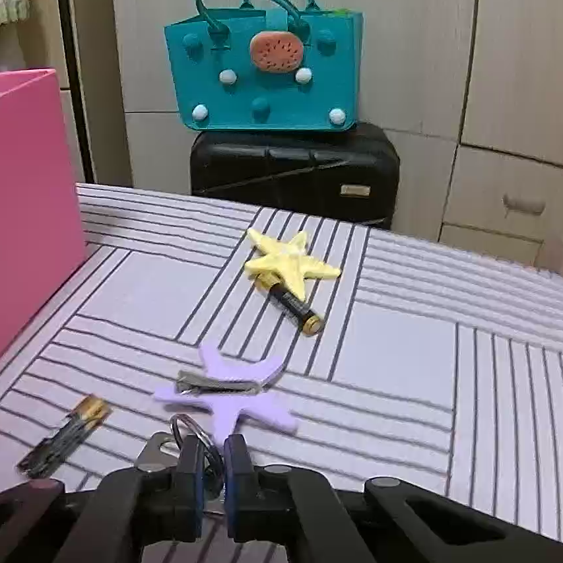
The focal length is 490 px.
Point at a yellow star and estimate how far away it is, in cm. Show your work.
Position in the image: (290, 260)
Opposite edges: (250, 239), (328, 278)
Apparent size = sqrt((328 - 250)^2 + (278 - 239)^2) = 87 px
True size: about 4.9 cm
Depth = focal length * true size / apparent size = 490 * 4.9 / 87 = 27.6 cm
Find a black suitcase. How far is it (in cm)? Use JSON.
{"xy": [344, 177], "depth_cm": 75.4}
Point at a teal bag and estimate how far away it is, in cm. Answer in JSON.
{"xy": [245, 69], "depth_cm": 71.3}
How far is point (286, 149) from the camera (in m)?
0.76
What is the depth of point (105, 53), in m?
1.02
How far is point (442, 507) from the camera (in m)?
0.08
